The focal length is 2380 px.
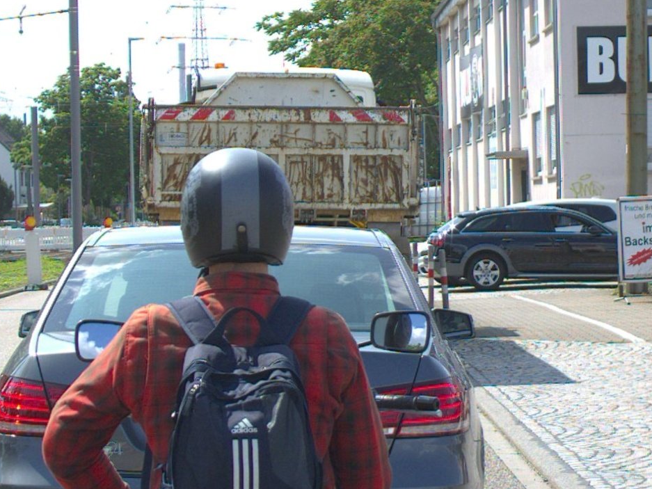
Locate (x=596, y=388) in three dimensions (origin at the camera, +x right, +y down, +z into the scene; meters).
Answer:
(2.26, 1.19, 19.87)

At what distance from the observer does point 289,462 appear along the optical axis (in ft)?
15.1

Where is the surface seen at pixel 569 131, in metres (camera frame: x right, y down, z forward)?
(5.38, -2.47, 52.67)

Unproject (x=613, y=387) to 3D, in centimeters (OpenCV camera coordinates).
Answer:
(236, 117, 1960)

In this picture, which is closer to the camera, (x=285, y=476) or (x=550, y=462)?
(x=285, y=476)

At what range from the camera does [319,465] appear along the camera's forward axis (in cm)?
462

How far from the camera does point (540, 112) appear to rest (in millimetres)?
59432

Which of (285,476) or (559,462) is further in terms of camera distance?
(559,462)

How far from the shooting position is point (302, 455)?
4540mm

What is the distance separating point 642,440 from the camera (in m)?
15.3

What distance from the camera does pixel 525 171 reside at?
63655mm

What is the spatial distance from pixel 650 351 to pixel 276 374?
1894 cm

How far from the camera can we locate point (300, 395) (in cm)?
468

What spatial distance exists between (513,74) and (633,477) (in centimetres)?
5376

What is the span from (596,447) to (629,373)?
616 cm

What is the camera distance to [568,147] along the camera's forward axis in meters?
52.7

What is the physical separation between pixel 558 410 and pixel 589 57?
106ft

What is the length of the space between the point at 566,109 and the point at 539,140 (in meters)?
6.79

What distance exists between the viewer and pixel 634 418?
55.0 ft

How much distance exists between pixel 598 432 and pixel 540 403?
257 cm
